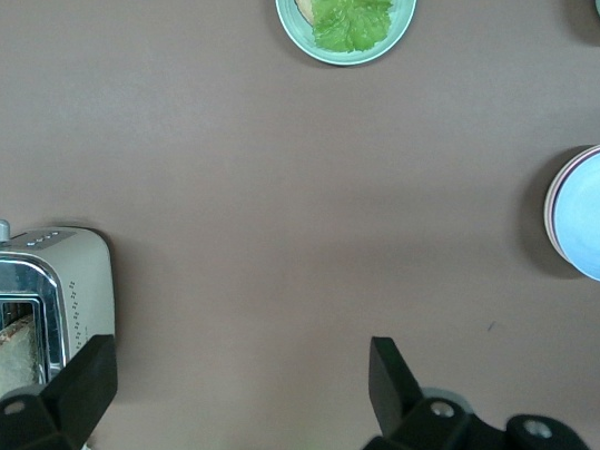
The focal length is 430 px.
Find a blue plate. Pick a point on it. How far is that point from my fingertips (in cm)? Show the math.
Where the fingertips would meet: pixel (242, 362), depth ~ 16.4 cm
Blue plate: pixel (589, 203), depth ~ 64.0 cm
Ahead = object depth - fingertip depth = 64.0 - 16.4 = 47.6 cm
Right of the fingertips ~ 48.9 cm
Down from the fingertips ~ -5.7 cm
Distance = sqrt(ahead**2 + right**2 + down**2) = sqrt(47.6**2 + 48.9**2 + (-5.7)**2) = 68.5 cm
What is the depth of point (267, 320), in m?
0.683
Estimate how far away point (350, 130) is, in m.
0.644
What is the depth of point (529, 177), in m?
0.655
